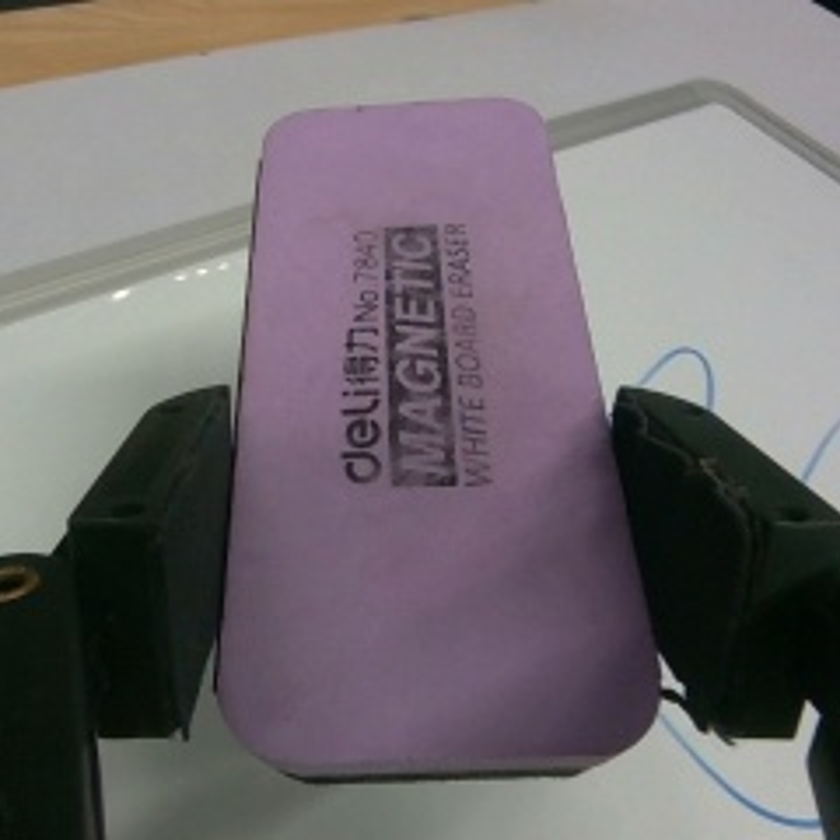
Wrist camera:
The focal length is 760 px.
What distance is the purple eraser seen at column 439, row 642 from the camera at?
Maybe 86 millimeters.
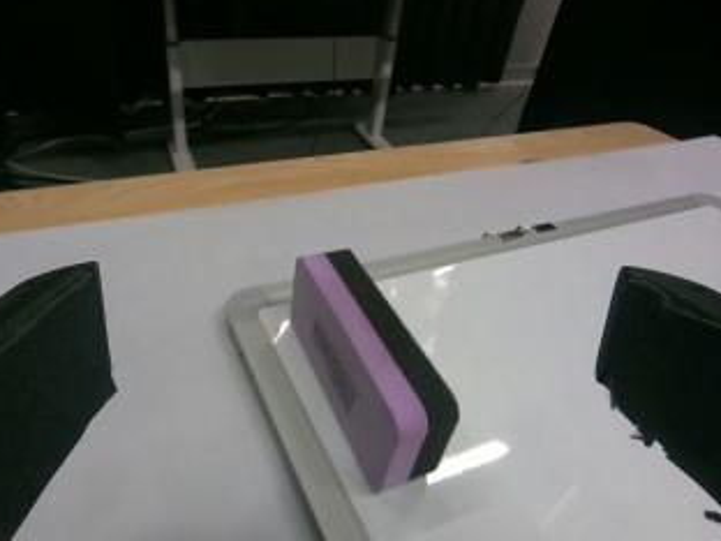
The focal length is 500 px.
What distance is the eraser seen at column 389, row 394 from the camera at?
Maybe 188 millimeters.
